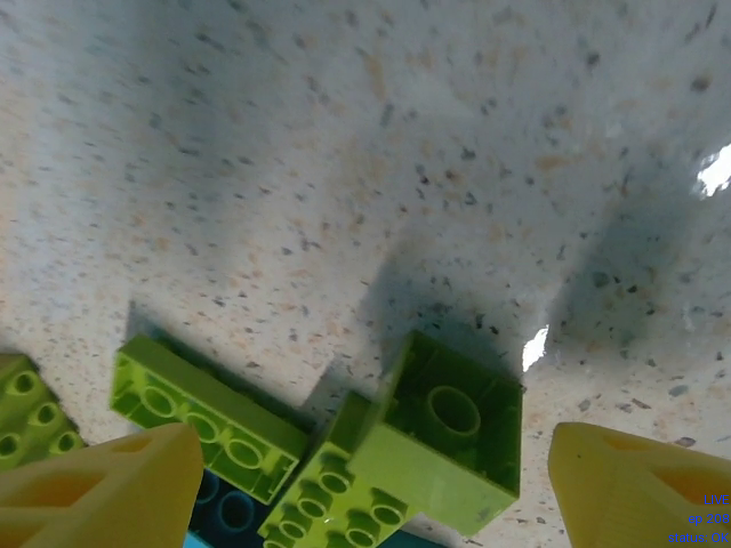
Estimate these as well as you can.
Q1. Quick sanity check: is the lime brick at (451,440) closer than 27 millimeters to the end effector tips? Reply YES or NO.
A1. YES.

